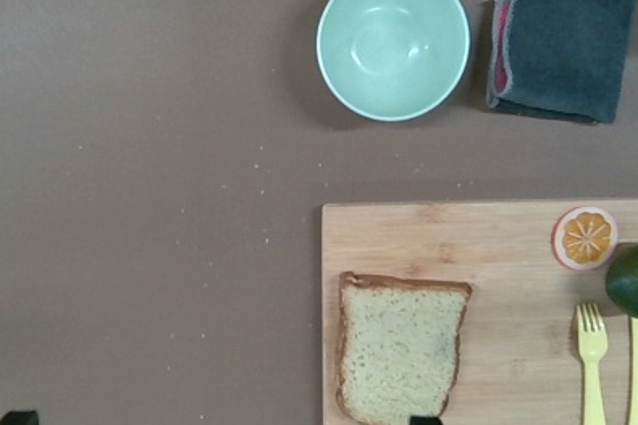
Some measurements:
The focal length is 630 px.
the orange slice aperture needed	5.7 cm.
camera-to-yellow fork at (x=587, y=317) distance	55.9 cm.
